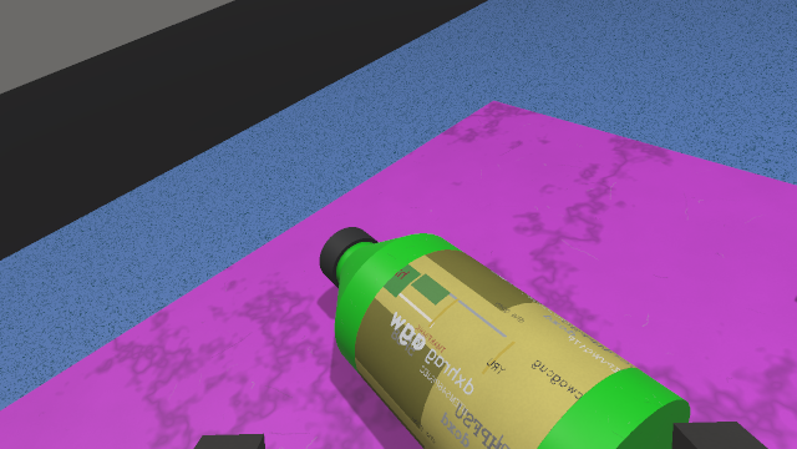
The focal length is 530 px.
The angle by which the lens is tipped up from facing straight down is 53 deg.
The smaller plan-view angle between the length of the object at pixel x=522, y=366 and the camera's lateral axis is 54 deg.
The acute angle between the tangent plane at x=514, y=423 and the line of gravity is 58 deg.
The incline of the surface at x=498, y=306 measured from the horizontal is 15 deg.
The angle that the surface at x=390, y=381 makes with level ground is 67 deg.
